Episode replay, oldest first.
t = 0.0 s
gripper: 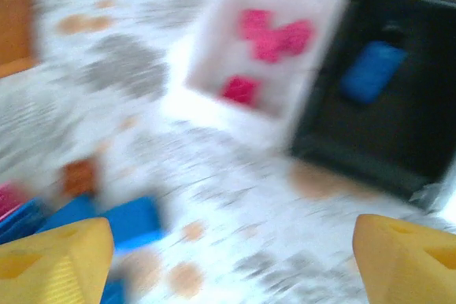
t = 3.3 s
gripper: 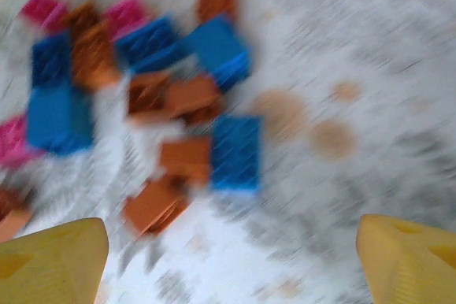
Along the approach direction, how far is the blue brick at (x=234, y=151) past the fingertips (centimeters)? 10.0 centimeters
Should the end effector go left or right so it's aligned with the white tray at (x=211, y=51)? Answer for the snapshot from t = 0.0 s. Left
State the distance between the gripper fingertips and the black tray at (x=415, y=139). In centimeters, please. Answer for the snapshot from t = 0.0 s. 26.1 centimeters
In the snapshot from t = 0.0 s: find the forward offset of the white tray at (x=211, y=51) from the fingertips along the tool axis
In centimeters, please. 25.3 centimeters
